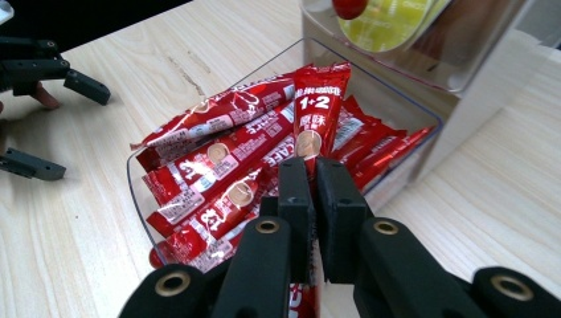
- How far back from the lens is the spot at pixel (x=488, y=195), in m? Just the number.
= 0.223
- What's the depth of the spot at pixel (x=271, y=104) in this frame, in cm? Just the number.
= 20.1
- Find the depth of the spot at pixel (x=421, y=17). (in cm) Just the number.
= 13.7
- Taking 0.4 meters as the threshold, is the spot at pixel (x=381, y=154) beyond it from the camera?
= Nope
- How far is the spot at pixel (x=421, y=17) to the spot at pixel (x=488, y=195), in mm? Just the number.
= 160
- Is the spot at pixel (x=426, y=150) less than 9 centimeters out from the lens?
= Nope
